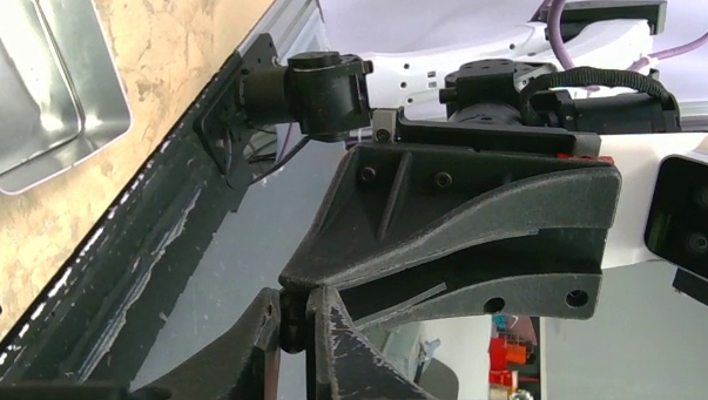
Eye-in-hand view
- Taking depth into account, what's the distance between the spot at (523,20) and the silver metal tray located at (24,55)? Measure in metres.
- 0.641 metres
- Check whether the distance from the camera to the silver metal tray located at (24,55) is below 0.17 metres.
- no
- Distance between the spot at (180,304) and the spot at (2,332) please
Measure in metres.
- 0.167 metres
